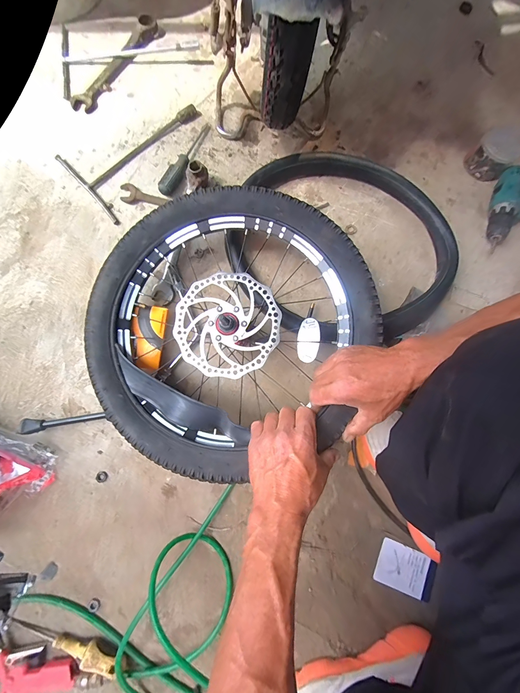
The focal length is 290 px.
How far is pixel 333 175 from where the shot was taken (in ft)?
2.07

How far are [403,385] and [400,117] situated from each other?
66.0 centimetres

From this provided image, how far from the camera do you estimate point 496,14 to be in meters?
0.89

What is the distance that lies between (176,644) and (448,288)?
800 mm

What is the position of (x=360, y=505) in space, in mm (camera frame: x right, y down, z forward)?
(181, 286, 521)

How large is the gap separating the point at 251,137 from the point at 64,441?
0.72 metres

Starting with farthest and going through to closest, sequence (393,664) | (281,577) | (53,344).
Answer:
(53,344)
(393,664)
(281,577)

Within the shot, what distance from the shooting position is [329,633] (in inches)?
18.67

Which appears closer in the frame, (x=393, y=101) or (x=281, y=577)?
(x=281, y=577)

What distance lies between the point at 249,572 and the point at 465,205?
823mm

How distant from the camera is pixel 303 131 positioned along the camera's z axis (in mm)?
646

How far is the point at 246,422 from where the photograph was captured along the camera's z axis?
1.654 feet

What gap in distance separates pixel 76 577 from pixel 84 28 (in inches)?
44.26

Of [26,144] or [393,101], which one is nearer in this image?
[26,144]

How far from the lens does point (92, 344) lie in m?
0.44

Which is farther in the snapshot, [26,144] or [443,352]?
[26,144]

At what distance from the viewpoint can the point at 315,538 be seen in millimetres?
494

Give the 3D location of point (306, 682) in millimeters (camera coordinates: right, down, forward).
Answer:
(70, 506, 435)

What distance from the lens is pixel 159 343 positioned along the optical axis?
1.596 ft

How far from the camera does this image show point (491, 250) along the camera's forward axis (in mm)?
620

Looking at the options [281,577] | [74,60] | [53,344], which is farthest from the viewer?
[74,60]

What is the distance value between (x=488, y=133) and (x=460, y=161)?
0.06 meters

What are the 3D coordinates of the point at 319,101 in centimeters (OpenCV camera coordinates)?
(13.5, -55.8, 66.0)
